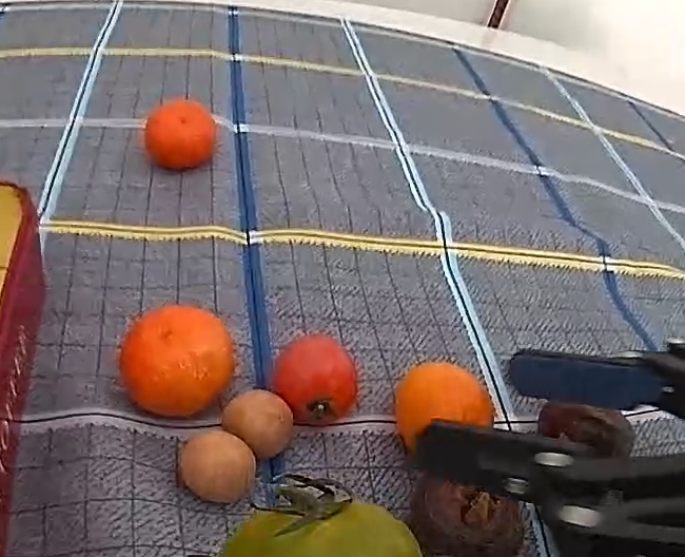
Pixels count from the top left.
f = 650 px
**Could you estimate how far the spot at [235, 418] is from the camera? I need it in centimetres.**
21.6 cm

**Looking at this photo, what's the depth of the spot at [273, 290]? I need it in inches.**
11.4 in

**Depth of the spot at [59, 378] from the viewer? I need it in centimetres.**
23.2 cm

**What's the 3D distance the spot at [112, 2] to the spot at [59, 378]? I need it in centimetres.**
42.9 cm

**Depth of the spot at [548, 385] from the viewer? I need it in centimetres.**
23.4 cm

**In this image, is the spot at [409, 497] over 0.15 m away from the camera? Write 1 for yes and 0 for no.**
1

